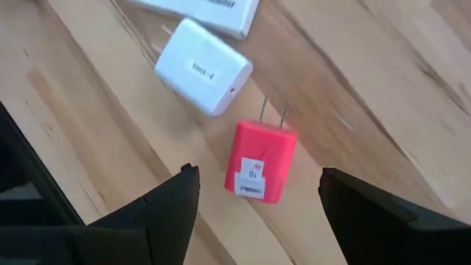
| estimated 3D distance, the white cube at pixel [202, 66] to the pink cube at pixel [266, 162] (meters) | 0.061 |
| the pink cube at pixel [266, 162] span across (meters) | 0.032 |
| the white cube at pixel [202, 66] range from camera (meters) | 0.129 |
